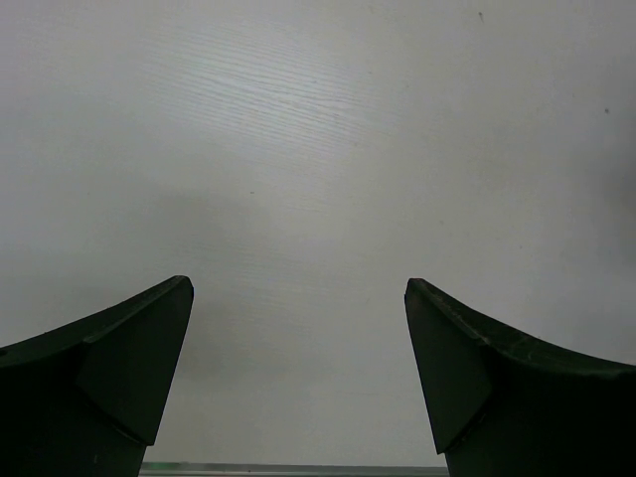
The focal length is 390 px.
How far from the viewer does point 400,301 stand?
441 millimetres

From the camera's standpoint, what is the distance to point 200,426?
409 mm

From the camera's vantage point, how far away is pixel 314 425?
0.441 m

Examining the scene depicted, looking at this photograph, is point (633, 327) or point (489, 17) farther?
point (633, 327)

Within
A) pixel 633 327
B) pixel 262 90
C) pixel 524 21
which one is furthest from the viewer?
pixel 633 327

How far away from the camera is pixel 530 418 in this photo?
0.210 ft

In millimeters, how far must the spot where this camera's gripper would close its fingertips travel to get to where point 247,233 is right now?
246

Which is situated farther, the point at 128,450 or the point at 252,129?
the point at 252,129

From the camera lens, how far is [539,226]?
18.52 inches

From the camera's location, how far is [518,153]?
0.446 meters

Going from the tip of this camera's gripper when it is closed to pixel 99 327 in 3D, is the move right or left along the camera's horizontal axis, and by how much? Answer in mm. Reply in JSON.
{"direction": "left", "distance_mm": 45}

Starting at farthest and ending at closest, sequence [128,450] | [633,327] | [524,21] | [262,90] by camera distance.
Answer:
[633,327] → [524,21] → [262,90] → [128,450]

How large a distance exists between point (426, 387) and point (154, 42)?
356mm

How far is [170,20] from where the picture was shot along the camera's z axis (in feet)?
1.116

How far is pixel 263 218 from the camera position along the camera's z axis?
1.274 ft

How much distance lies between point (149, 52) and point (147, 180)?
4.41 inches

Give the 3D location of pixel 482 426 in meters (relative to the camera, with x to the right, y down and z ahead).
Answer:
(0.037, 0.040, 0.083)

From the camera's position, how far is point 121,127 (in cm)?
34.5

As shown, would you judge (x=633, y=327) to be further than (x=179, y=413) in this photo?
Yes

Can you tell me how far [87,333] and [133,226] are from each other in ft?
0.974

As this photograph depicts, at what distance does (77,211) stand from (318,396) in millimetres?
309

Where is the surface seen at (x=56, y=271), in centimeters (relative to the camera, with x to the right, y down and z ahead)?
(-23.2, 2.7, 35.2)

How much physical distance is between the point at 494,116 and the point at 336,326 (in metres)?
0.291

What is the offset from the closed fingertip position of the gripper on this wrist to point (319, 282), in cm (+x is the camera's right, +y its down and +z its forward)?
(1.5, 2.6, 26.4)

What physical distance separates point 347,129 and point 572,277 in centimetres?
35.5

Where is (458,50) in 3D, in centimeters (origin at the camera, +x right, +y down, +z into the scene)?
(15.6, -20.3, 40.8)

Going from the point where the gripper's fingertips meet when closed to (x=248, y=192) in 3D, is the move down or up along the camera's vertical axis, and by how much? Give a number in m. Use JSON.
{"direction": "up", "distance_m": 0.065}
